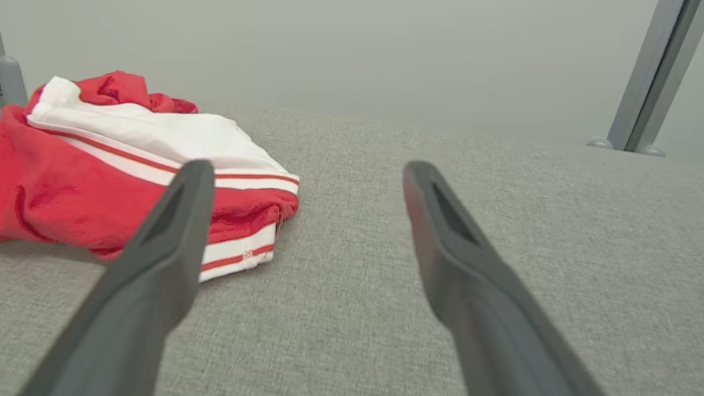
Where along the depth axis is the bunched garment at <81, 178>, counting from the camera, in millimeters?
260 mm
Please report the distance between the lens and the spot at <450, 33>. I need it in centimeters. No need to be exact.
66 cm
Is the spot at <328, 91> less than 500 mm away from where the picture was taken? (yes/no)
No
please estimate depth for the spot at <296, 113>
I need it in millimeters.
424 mm
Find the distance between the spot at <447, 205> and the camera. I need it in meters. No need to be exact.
0.09 m
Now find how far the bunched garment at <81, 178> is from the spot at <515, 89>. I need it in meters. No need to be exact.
0.59 m
